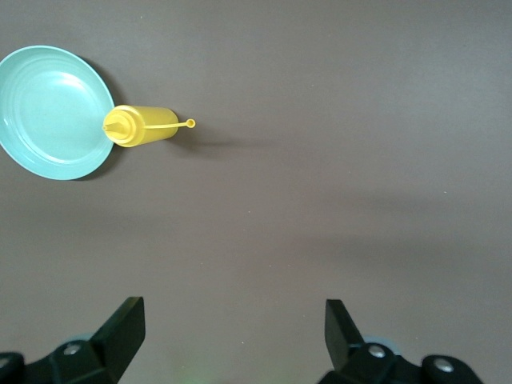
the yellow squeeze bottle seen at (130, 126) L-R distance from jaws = Left 132mm
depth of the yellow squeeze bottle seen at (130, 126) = 350mm
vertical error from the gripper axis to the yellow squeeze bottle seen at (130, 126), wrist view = Up 114mm
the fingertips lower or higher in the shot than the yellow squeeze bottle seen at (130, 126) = Lower
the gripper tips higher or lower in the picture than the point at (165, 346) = Higher
